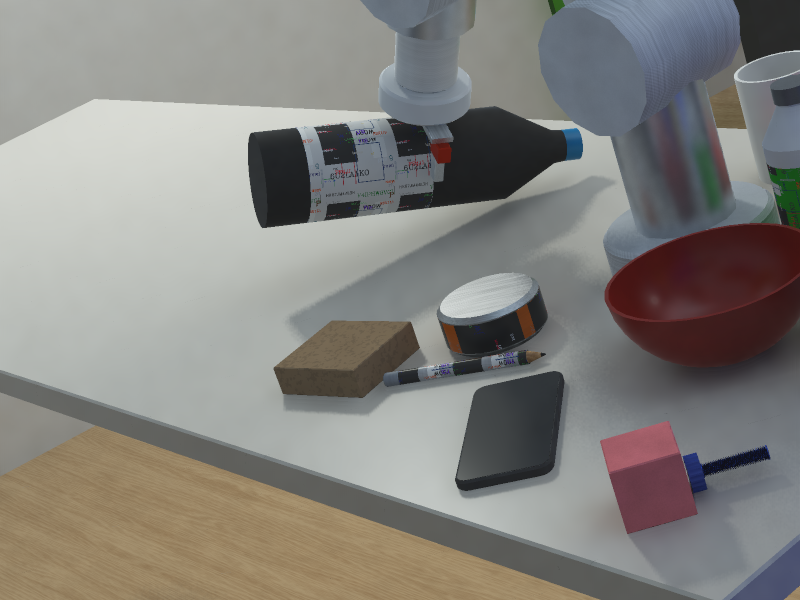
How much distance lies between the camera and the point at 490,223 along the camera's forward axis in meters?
1.665

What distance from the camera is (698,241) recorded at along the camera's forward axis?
1.332 meters

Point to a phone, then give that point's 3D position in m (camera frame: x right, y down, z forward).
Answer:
[511,431], at (0.078, 0.092, 1.248)

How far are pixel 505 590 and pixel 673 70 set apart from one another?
4.990 ft

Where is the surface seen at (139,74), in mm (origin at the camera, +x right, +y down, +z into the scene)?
(-549, -475, 3745)

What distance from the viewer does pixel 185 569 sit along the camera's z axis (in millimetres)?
3109

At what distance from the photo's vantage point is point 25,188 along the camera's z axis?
232.6cm

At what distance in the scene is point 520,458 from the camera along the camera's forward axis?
1208 mm

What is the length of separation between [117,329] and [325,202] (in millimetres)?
264

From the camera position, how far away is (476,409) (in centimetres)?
129.7

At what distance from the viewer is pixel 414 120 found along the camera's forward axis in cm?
158.5

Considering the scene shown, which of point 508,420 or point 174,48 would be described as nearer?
point 508,420

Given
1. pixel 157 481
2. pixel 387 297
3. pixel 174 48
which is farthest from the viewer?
pixel 174 48

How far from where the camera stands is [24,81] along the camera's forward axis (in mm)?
3621

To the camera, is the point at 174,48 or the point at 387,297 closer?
the point at 387,297

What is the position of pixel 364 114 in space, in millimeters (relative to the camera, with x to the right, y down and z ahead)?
(-43, -224, 2142)

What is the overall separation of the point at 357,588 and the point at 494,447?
167.8cm

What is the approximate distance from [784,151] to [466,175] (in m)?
0.382

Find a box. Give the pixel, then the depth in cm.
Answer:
(346, 358), 141.3 cm
